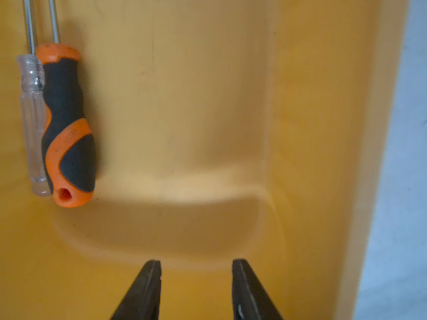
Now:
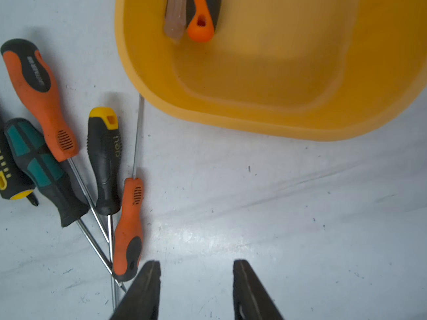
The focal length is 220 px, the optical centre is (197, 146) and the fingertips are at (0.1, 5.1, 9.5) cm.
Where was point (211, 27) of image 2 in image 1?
[82, 195]
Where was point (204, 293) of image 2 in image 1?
out of view
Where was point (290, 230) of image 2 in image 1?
out of view
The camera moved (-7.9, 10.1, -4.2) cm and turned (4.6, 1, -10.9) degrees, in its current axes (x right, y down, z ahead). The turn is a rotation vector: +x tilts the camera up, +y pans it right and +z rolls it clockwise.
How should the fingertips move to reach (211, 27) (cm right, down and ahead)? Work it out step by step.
Match in image 1: (82, 195)
Lens distortion: small
Corrected for the turn = (82, 195) rotated by (-4.6, -1, 10.9) degrees = (66, 191)
Parallax in y = 191 - 27 = 164 px
Pixels from centre = 191 - 146 = 45 px
Depth = (focal length * move down - pixels from centre * move ahead) / parallax = (220 * 10.1 - 45 * (-4.2)) / 164 = (2222 - (-189)) / 164 = 2411 / 164 = 14.7 cm
Right of the camera ≈ 1.0 cm
Down from the camera ≈ -7.5 cm
From the fingertips = (right, down, depth) - fingertips = (1.0, -7.5, 14.7) - (0.1, 5.1, 9.5) = (0.9, -12.6, 5.2) cm
Between the fingers? no
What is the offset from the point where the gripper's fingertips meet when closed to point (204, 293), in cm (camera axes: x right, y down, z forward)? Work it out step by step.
Match in image 1: out of view, so can't triangulate
Depth ≈ 20.2 cm
Right of the camera ≈ 0.6 cm
Down from the camera ≈ 12.6 cm
From the fingertips = (right, down, depth) - fingertips = (0.6, 12.6, 20.2) - (0.1, 5.1, 9.5) = (0.5, 7.5, 10.7) cm
Between the fingers? no
